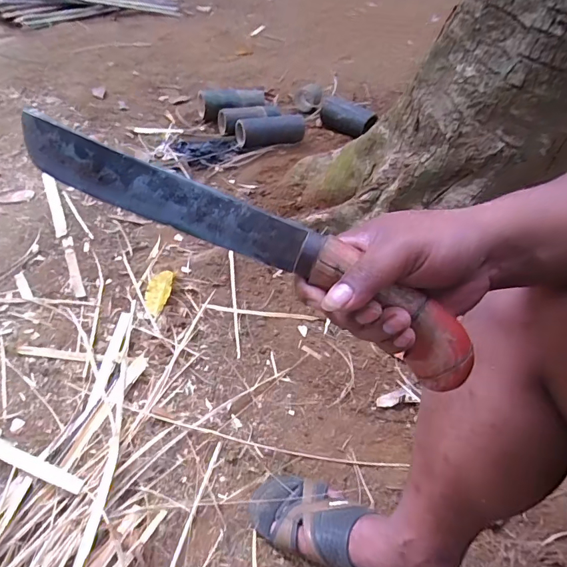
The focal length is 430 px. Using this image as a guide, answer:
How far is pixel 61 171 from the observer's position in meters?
0.294

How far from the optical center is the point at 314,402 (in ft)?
2.513

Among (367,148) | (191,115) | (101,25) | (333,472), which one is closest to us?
(333,472)

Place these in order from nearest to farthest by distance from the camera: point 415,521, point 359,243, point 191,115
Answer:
1. point 359,243
2. point 415,521
3. point 191,115

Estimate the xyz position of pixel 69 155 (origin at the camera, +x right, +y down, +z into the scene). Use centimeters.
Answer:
(-15.2, -9.0, 29.0)

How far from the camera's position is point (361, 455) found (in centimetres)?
71.0

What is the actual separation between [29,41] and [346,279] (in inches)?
92.66

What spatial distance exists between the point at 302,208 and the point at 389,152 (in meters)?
0.381

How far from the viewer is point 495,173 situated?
0.854 metres

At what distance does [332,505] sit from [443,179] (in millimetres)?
661

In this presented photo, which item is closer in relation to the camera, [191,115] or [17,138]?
[17,138]

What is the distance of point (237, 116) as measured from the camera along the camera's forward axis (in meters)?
1.565

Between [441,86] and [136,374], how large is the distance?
0.823m

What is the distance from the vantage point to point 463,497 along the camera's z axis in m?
0.443

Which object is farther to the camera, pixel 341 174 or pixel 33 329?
pixel 341 174

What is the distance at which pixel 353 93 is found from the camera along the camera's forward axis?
2.022 m

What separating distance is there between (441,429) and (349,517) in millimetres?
226

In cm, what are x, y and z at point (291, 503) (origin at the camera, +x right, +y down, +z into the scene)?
(0.9, 31.9, 61.2)

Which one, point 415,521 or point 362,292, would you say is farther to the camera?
point 415,521

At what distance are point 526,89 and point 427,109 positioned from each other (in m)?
0.193

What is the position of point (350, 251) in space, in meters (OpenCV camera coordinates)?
(0.043, -0.021, 0.286)

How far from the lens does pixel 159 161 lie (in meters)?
1.390

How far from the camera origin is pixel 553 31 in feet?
2.379
